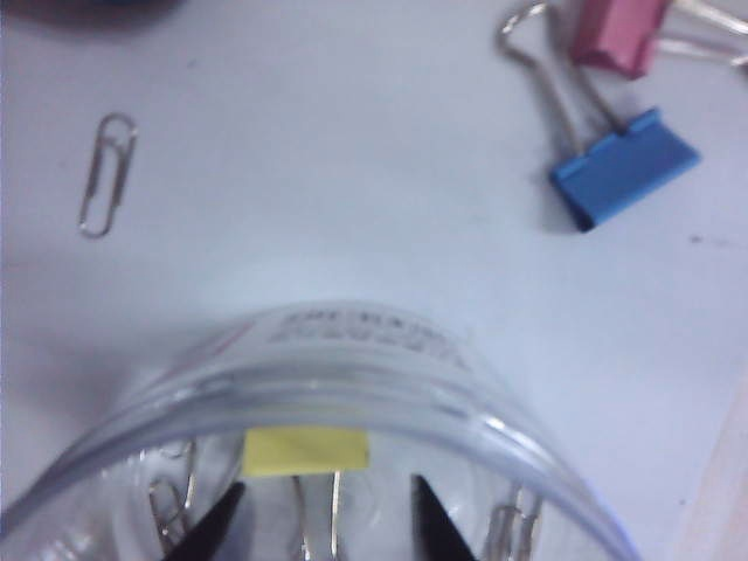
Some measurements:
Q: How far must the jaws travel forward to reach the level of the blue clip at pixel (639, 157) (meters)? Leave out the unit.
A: 0.047
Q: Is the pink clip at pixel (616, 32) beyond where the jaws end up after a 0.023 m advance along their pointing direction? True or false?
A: True.
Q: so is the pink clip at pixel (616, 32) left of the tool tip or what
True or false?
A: False.
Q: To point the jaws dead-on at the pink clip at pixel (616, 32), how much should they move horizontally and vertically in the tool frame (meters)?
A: 0.056 right, then 0.071 up
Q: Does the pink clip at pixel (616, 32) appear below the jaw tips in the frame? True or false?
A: False.
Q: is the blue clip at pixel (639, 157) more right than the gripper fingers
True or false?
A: True.
